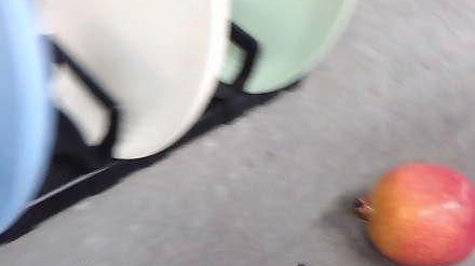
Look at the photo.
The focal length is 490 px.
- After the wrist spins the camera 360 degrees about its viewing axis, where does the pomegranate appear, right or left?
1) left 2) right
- 2)
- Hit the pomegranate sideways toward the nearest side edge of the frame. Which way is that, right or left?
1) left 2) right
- 2)
